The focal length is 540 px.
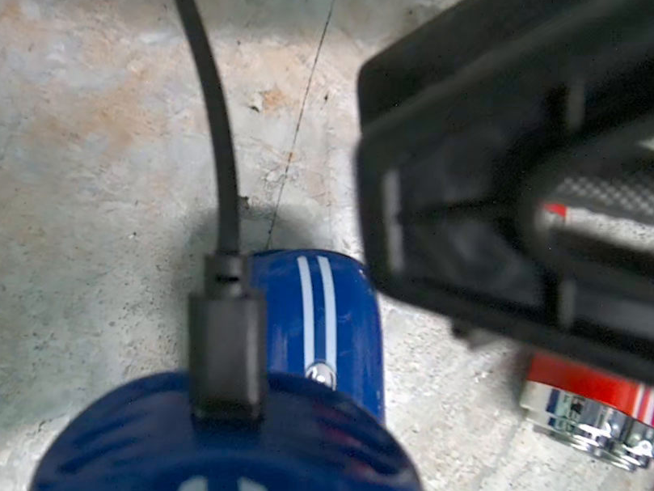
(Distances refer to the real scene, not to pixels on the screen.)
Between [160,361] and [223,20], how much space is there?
10.2 cm

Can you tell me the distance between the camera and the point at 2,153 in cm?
13.8

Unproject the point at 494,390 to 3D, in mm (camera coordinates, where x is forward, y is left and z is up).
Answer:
(224, -61, -52)

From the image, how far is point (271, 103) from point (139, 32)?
46mm

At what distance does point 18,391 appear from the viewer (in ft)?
0.462

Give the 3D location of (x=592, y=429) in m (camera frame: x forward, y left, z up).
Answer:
(0.206, -0.087, -0.059)

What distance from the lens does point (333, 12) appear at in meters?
0.188

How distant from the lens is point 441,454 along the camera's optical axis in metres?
0.213

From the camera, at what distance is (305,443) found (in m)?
0.070

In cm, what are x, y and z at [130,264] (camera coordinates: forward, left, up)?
(15.6, 6.0, -0.6)

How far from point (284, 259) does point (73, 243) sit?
6.2 cm

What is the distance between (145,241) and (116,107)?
0.125 feet

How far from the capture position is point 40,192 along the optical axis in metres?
0.143

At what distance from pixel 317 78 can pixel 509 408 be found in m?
0.140

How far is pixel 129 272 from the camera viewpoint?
0.156 m

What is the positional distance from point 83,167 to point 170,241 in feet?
0.108

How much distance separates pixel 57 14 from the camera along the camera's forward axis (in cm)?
14.5

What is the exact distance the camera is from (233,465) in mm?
64
